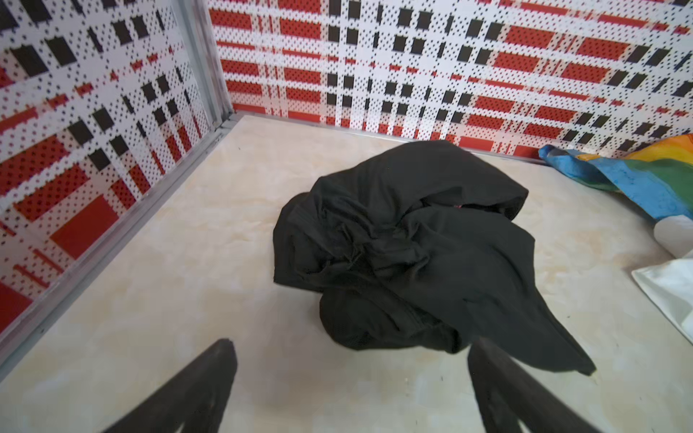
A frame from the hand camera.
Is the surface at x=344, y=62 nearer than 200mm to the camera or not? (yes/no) no
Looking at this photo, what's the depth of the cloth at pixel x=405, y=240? Maybe 211mm.
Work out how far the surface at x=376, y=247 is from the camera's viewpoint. It's 207mm away.
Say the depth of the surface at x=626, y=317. Approximately 262mm.
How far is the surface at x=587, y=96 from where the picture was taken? Around 426mm.
